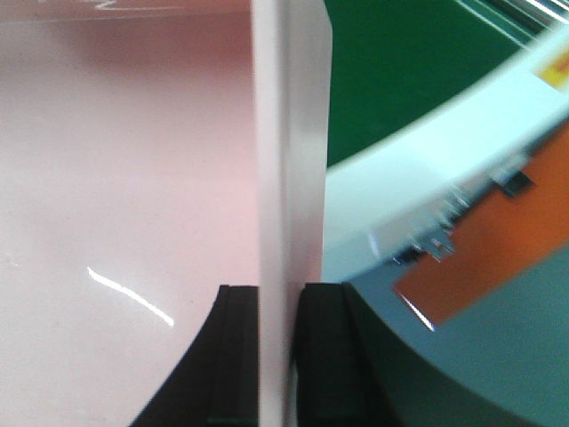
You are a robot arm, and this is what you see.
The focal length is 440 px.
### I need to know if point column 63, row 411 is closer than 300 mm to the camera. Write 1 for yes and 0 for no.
1

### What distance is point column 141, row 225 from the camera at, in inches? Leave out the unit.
7.5

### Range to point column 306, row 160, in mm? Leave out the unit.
134

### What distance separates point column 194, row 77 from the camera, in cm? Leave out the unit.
18.9

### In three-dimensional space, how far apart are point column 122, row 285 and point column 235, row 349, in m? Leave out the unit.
0.130

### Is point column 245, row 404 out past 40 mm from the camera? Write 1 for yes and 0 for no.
1

